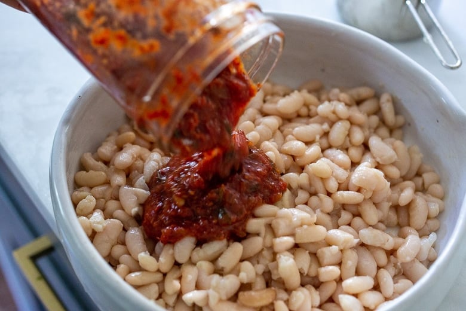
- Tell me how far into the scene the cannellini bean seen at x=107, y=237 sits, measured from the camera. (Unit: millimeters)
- Approximately 365 mm.
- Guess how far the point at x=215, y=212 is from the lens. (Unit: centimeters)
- Approximately 36.2 cm.
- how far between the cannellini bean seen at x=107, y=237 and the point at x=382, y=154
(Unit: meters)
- Approximately 0.133 m.
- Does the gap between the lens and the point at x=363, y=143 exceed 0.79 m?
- No.
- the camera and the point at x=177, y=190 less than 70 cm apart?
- Yes.
